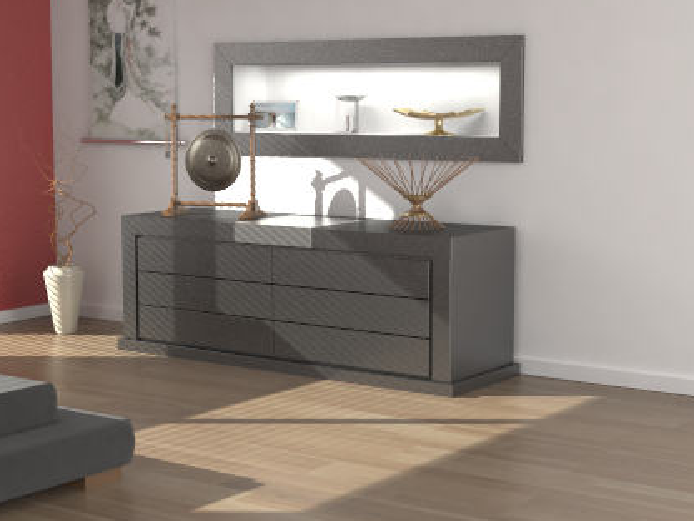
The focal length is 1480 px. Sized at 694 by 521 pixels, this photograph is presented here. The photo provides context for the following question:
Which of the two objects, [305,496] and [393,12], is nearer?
[305,496]

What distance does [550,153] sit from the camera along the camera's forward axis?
5935 mm

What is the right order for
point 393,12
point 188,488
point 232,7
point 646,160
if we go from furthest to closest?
1. point 232,7
2. point 393,12
3. point 646,160
4. point 188,488

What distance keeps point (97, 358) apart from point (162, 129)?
128cm

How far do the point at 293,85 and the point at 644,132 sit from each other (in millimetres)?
1878

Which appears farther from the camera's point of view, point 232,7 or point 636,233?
point 232,7

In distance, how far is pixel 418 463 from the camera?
4654 mm

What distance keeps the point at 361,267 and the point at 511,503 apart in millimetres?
1779

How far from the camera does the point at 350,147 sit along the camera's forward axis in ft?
21.2

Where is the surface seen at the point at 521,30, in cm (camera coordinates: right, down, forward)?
(69, -92, 595)

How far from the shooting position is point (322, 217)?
6430 mm

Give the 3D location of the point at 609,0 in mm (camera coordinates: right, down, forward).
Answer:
(1000, -991, 5727)

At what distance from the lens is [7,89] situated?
7.25 metres

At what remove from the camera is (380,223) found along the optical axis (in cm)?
613

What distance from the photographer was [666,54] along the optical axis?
562cm

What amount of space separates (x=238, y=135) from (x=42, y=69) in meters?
1.29

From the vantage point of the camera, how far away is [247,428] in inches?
201

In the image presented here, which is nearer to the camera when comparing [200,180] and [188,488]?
[188,488]

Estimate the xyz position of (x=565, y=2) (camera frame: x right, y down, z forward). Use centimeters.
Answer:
(85, -101, 583)

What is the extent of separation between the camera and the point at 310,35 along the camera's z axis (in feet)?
21.5

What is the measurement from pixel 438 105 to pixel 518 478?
2412mm

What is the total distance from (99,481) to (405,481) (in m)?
0.92

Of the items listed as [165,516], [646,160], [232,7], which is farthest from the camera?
[232,7]
